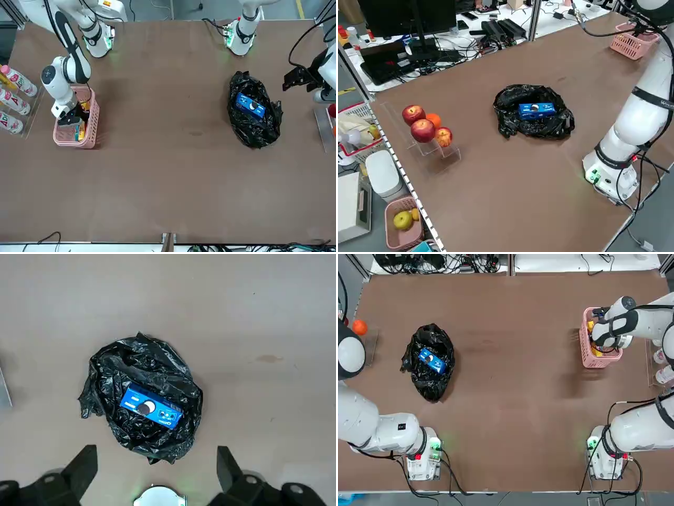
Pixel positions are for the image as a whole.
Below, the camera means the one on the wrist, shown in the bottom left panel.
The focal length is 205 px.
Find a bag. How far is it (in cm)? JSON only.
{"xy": [147, 359], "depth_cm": 52.0}
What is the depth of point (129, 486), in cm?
73.5
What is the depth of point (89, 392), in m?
0.607
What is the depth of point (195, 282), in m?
0.544
